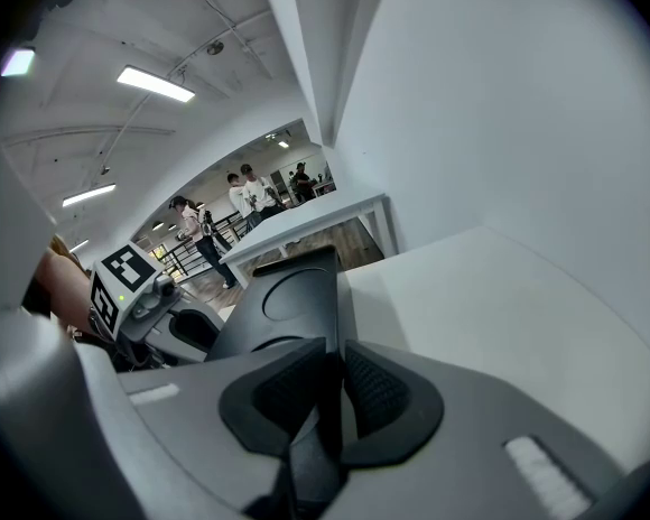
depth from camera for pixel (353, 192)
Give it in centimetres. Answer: 106.5 centimetres
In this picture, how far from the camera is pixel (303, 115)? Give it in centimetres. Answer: 249.6 centimetres
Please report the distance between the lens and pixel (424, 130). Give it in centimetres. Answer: 30.9 centimetres
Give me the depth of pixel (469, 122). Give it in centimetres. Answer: 17.6 centimetres
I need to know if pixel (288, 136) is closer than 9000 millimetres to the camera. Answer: Yes
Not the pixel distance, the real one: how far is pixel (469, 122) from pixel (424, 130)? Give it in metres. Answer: 0.158 metres
